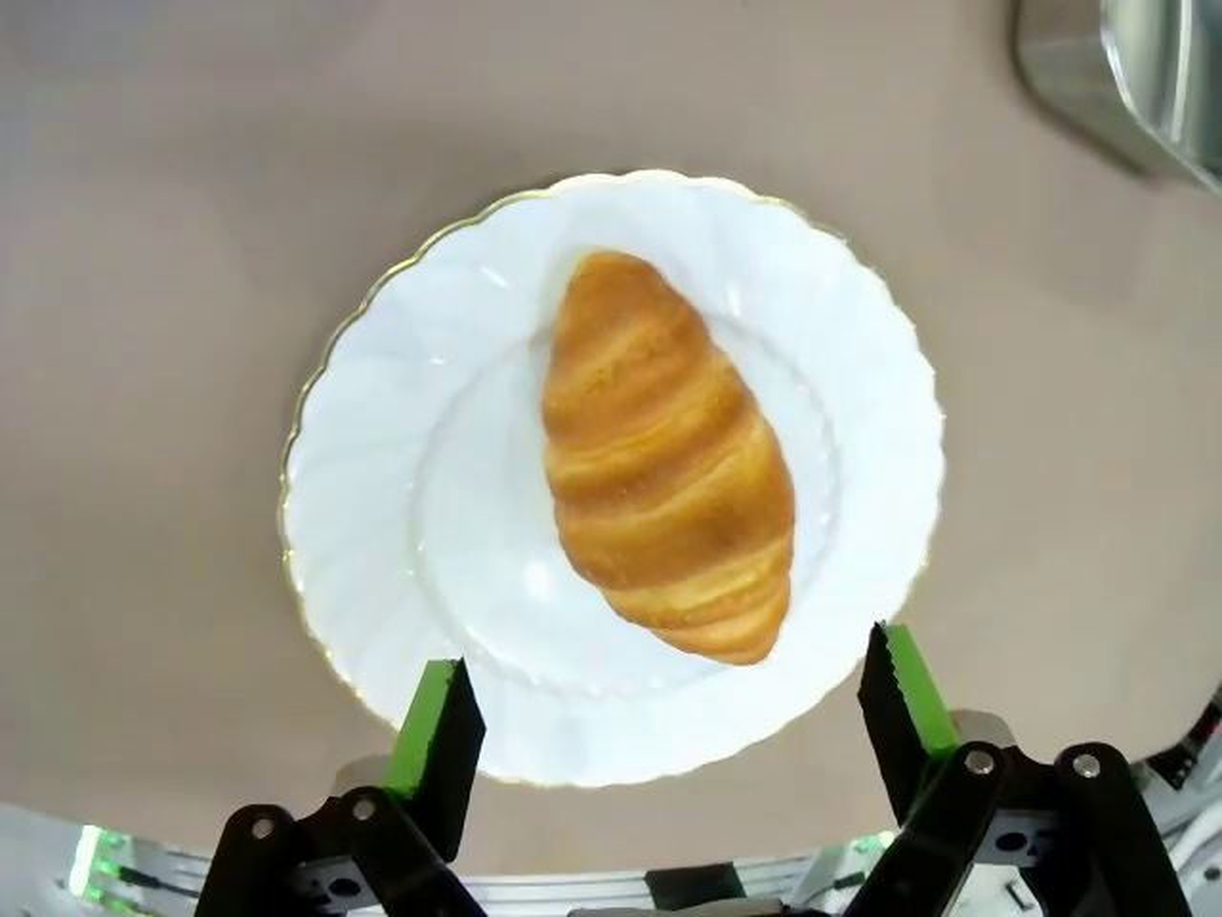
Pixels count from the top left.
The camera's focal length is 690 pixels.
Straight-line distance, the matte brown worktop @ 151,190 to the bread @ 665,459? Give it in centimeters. 16 centimeters
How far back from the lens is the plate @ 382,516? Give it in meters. 0.20 meters
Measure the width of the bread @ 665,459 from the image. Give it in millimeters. 66 millimeters
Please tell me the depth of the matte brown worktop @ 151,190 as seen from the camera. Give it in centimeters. 16 centimeters
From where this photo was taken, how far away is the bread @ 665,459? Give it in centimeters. 17 centimeters
